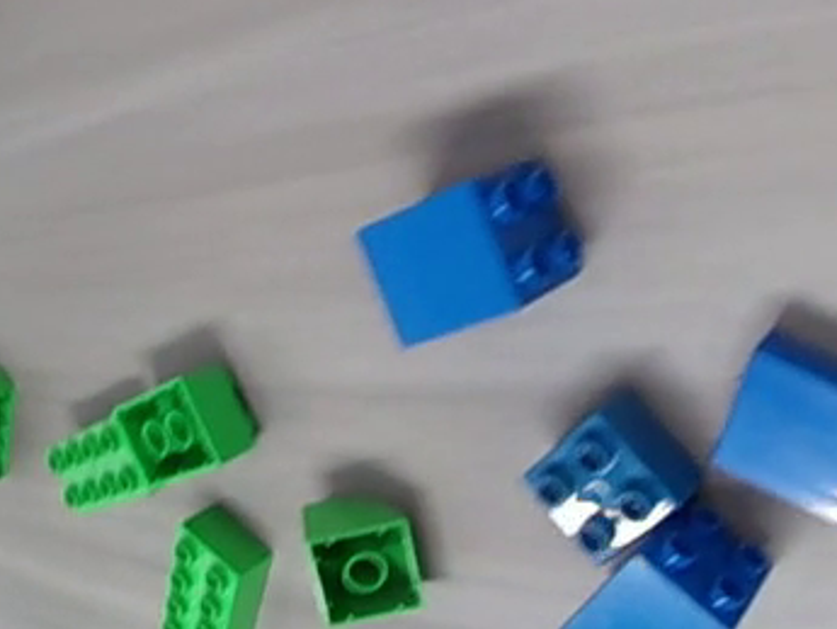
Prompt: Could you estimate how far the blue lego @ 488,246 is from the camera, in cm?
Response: about 23.2 centimeters

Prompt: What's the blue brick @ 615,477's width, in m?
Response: about 0.036 meters

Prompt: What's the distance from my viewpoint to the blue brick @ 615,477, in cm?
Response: about 24.1 centimeters

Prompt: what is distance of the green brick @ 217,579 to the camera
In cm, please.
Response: about 33.3 centimeters

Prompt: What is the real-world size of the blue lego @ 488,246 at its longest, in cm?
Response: about 4.8 centimeters

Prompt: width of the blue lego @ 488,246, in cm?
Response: about 3.0 centimeters

